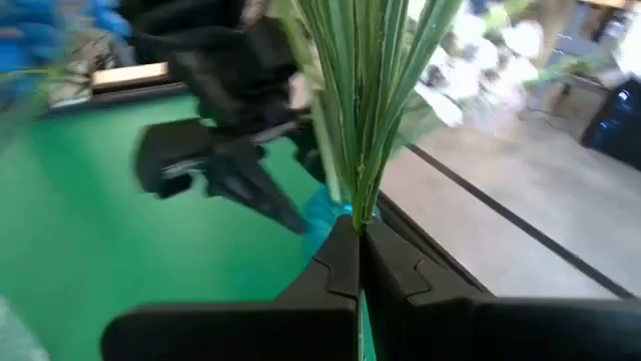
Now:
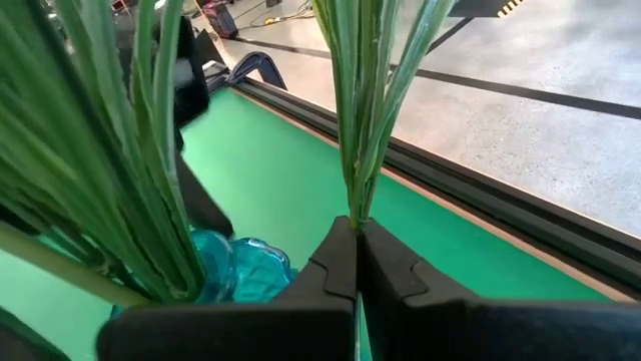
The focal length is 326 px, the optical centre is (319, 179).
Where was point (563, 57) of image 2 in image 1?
[491, 164]
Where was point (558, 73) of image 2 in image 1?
[483, 175]
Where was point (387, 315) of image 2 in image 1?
on the gripper
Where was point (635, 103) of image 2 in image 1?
[523, 219]
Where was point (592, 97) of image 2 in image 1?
[498, 203]
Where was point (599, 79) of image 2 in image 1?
[507, 192]
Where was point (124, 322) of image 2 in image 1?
on the gripper
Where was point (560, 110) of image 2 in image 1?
[474, 204]
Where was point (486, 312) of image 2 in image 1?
on the gripper
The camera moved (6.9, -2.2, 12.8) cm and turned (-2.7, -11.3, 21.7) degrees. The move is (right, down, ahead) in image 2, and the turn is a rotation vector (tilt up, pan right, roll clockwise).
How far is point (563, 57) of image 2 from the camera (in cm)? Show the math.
In image 1: (491, 164)
Lens distortion: small
Corrected for the turn = (491, 164) rotated by (2.7, 11.3, -21.7) degrees = (560, 61)
Shift in y = 61 - 57 = 4 px, too small to triangulate
Depth: about 164.8 cm
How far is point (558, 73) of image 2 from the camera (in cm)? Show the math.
In image 1: (483, 175)
Lens distortion: small
Corrected for the turn = (483, 175) rotated by (2.7, 11.3, -21.7) degrees = (555, 77)
Shift in y = 77 - 73 = 4 px, too small to triangulate
Depth: about 157.6 cm
